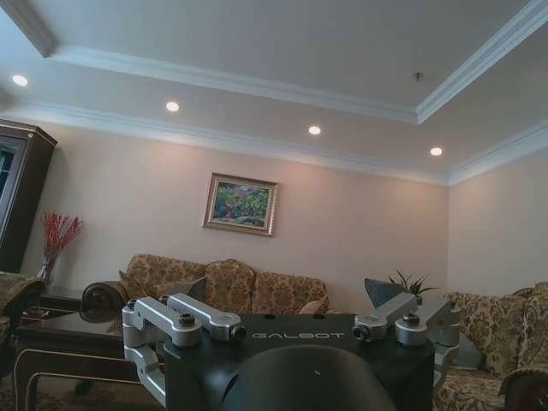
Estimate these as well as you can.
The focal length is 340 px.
point (497, 299) or point (274, 231) farther away = point (274, 231)
point (104, 224) camera range (metres) = 3.63
point (384, 29) distance to camera (metres) = 2.30
point (294, 229) depth estimate (metres) = 3.88
line length point (274, 231) to point (113, 233) (metres) = 1.76
point (113, 233) range from camera (metres) = 3.62
